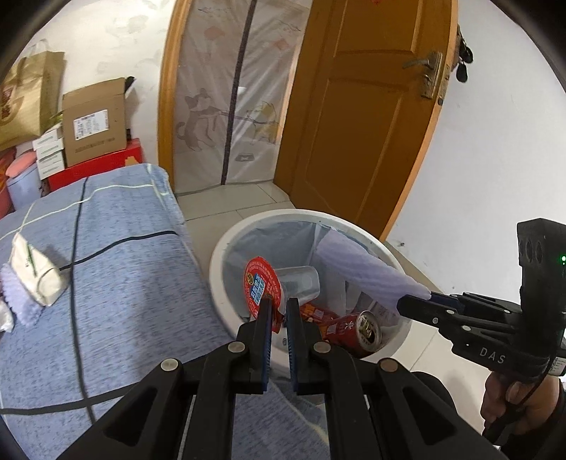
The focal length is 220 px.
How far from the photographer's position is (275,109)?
1.214 m

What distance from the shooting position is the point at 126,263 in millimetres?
187

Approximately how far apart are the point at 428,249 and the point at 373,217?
0.468m

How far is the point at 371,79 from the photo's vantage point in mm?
594

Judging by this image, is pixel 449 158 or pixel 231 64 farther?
pixel 231 64

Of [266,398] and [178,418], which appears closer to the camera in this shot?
[178,418]

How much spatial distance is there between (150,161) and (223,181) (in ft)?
2.130

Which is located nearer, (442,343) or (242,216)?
(442,343)

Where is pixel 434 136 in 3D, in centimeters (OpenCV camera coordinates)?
(71.6, -51.7, 72.5)

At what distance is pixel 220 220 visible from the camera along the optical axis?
115.2 centimetres

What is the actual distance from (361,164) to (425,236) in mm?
521

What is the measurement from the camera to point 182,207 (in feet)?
3.833

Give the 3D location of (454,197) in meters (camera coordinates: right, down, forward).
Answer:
(0.795, -0.226, 0.739)

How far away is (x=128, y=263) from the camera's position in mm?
187

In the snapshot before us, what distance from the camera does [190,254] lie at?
0.235 metres

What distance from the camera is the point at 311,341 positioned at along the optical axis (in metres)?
0.085

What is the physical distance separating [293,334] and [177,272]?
0.157 meters

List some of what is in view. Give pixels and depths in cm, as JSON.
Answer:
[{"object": "blue-clothed table", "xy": [116, 283], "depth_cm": 16.7}, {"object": "red can", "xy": [352, 330], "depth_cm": 20.4}]
